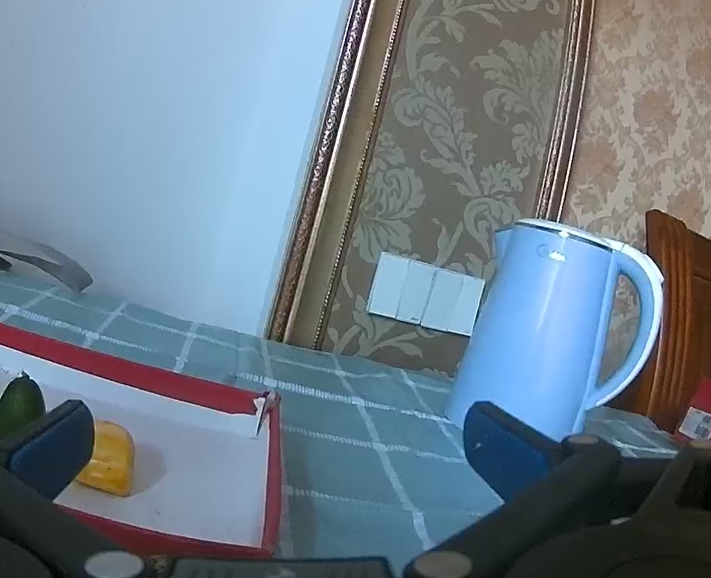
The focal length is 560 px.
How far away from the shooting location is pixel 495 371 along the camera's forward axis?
1.853 ft

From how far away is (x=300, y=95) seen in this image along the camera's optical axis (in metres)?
0.840

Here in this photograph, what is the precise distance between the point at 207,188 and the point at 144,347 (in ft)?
1.219

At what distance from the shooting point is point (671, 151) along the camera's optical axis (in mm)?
974

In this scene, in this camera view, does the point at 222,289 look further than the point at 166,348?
Yes

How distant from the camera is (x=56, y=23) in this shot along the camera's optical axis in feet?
2.399

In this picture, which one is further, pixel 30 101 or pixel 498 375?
pixel 30 101

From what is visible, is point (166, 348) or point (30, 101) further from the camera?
point (30, 101)

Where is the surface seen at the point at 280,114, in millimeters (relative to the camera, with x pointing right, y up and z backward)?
(-113, 270, -838)

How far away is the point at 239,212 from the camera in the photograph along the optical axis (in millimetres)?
846

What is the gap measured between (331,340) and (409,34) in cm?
46.8

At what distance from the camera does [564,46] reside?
2.752 ft

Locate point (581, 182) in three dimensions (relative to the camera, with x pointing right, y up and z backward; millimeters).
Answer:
(403, 182, -928)

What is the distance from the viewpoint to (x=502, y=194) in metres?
0.844

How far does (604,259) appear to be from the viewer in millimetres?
542

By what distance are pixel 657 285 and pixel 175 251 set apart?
2.194 feet

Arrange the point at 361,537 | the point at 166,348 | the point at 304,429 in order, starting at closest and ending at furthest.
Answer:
the point at 361,537
the point at 304,429
the point at 166,348

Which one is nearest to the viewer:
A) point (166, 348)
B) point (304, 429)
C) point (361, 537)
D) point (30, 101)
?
point (361, 537)

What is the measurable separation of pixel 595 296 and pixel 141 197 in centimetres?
65.0

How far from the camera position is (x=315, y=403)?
52.8cm

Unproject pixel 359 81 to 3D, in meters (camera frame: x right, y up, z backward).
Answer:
(0.011, 0.294, -0.761)

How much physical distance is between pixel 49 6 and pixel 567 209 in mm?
915

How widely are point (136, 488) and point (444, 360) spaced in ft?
2.077
